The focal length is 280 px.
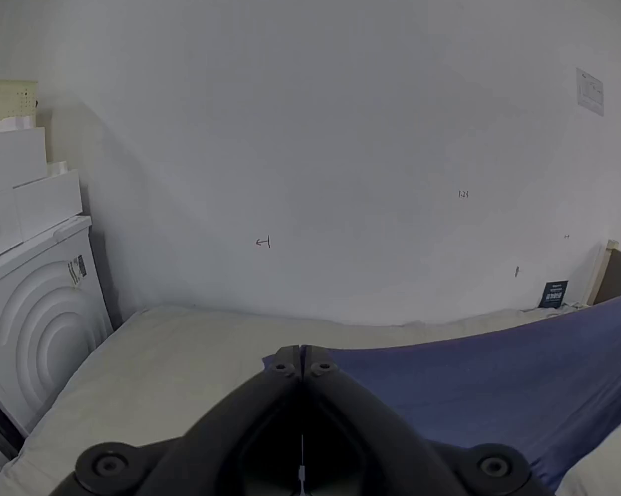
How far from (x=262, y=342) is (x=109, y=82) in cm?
99.1

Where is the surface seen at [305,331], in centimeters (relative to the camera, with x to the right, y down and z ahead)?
(-1.4, 27.1, 88.9)

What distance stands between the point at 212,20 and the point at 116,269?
93.9cm

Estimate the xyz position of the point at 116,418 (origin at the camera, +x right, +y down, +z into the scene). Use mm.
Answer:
(-428, 396, 462)

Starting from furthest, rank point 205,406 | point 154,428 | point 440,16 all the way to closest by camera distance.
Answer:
point 440,16 > point 205,406 > point 154,428

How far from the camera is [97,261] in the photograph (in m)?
0.910

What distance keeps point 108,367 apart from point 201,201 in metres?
0.568

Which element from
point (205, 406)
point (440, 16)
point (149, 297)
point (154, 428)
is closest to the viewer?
point (154, 428)

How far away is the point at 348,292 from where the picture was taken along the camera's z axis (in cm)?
94.2

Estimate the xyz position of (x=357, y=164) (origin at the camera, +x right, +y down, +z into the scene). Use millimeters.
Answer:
(138, -241, 792)

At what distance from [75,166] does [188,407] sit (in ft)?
2.987

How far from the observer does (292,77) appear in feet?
2.286

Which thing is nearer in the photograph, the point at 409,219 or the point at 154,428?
the point at 154,428

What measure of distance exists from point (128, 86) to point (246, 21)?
1.417 ft

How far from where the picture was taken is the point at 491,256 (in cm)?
90.8

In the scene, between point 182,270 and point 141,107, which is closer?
point 141,107

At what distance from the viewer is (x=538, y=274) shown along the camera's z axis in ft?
3.101

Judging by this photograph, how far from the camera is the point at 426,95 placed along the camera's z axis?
713 millimetres

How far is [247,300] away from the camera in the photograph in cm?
95.3

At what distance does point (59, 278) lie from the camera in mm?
605

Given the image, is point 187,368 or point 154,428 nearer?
point 154,428

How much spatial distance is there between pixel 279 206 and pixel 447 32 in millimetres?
775

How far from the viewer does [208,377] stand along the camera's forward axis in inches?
25.40
